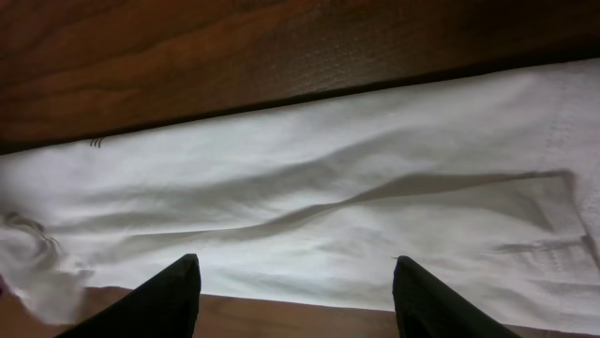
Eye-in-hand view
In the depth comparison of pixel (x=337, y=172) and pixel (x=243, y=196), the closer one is pixel (x=337, y=172).
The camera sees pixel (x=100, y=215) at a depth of 27 cm.
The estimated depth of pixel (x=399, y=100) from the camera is 15 cm.
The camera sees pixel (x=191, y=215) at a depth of 24 cm.
